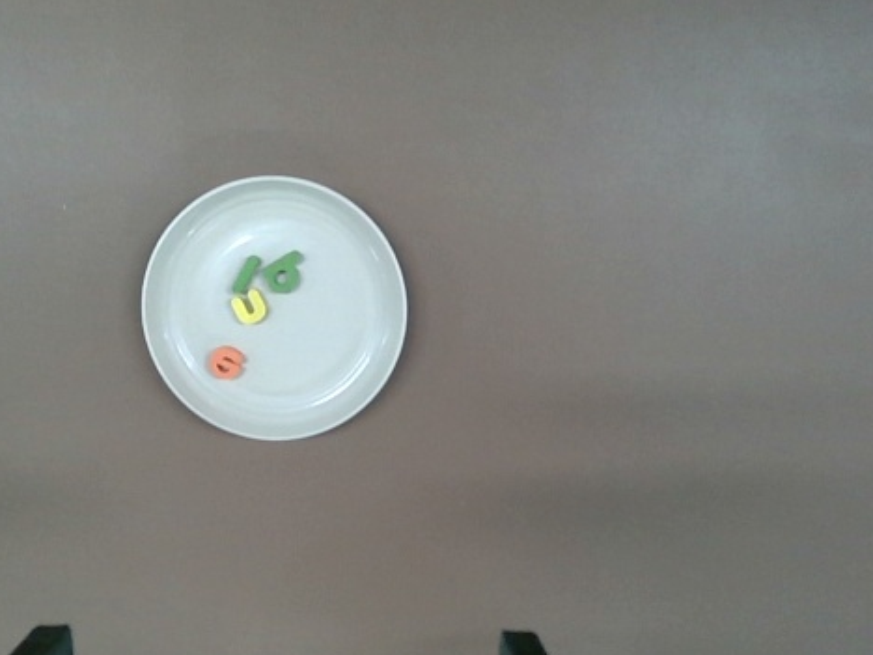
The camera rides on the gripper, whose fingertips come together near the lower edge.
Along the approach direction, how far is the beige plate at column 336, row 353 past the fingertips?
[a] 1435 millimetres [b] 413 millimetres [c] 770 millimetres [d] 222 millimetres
b

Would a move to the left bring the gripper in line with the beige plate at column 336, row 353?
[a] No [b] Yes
a

